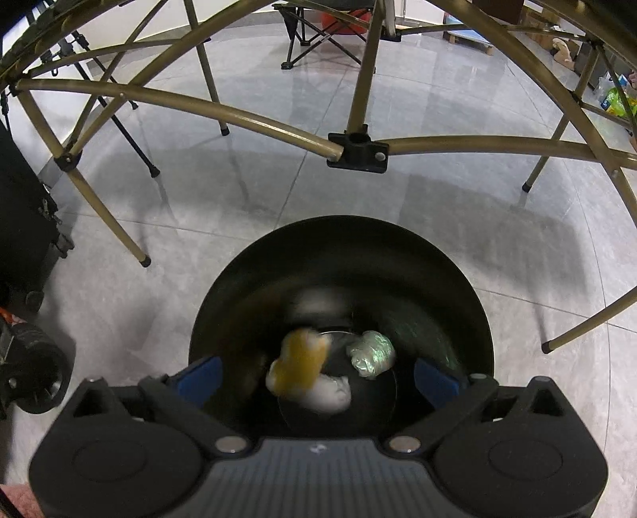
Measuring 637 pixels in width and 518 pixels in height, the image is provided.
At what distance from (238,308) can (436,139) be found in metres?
0.21

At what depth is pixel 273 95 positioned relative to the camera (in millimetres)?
786

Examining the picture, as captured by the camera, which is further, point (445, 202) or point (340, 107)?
point (340, 107)

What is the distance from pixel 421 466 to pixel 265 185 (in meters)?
0.64

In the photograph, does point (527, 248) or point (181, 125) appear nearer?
point (527, 248)

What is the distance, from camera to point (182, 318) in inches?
19.27

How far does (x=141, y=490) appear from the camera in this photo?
0.04 metres

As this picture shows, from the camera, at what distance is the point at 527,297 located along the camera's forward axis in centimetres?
48.5

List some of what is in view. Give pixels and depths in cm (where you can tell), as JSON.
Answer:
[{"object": "black round trash bin", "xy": [342, 255], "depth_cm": 26.1}, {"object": "folding chair", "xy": [318, 28]}, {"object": "crumpled shiny wrapper", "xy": [372, 352]}]

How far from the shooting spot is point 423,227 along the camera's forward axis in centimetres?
55.4

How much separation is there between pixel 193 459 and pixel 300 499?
0.02 m

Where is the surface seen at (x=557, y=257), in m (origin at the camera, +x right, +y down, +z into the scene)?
(0.551, -0.074, 0.522)

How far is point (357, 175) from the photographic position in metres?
0.62

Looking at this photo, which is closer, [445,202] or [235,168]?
[445,202]

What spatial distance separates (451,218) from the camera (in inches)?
22.15

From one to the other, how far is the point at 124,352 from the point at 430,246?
1.774 ft

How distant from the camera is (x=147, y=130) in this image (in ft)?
2.50

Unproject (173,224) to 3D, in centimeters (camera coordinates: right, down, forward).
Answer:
(-32.2, -14.2, 58.0)
